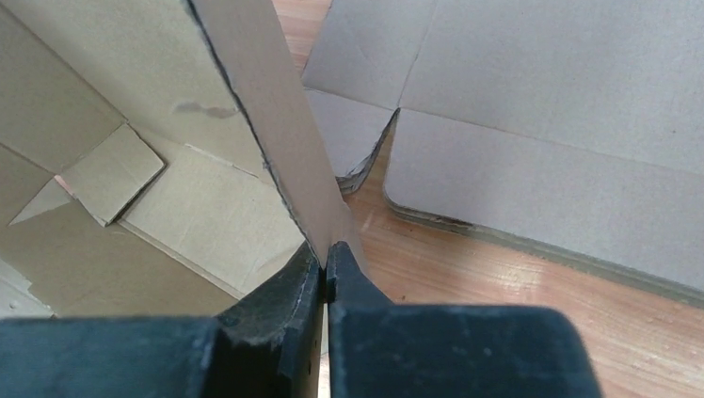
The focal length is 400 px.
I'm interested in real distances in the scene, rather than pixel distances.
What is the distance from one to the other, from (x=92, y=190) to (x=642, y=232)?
0.28 m

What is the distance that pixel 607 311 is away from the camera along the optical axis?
7.37 inches

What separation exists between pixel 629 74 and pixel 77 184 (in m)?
0.30

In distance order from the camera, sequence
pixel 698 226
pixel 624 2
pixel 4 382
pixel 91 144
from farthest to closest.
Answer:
1. pixel 91 144
2. pixel 624 2
3. pixel 698 226
4. pixel 4 382

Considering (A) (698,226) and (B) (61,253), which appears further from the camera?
(B) (61,253)

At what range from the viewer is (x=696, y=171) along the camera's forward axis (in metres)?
0.18

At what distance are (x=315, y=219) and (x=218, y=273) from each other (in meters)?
0.13

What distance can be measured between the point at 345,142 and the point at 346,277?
0.12 meters

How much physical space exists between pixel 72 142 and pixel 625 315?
1.002 ft

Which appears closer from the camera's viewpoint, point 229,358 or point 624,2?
point 229,358

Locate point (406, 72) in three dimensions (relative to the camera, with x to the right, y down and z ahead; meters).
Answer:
(0.030, -0.070, 0.223)

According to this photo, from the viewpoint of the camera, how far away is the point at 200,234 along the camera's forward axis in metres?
0.23

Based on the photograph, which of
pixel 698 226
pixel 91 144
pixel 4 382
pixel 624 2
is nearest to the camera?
pixel 4 382

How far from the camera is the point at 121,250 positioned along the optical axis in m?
0.23

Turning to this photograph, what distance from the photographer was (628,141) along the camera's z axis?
0.19 metres

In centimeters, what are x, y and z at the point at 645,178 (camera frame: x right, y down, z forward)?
(12.9, -0.9, 17.8)

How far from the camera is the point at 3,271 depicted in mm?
213

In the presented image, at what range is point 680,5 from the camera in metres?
0.20

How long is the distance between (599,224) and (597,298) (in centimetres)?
4.2

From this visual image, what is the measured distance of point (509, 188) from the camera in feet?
0.61

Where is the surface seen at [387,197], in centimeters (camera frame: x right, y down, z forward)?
(1.7, -0.1, 19.9)

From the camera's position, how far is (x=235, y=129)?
196 mm

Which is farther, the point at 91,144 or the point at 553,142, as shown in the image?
the point at 91,144
